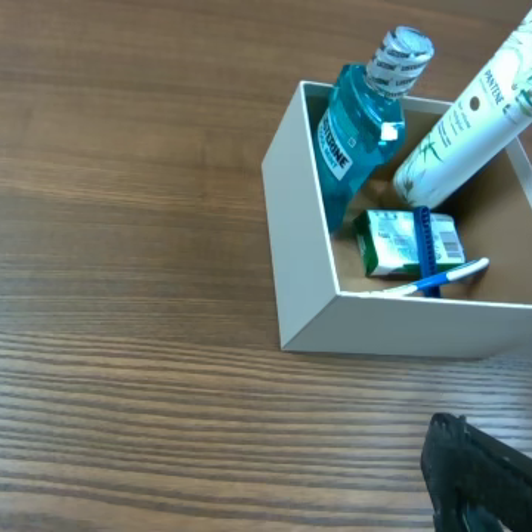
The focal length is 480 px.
The container near (306, 238) — depth, in m? Format: JSON
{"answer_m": 0.328}
Please report the left/right offset of the container near (306, 238) from the gripper. Report lengths in m. Format: JSON Use signs: + is right.
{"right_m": 0.075}
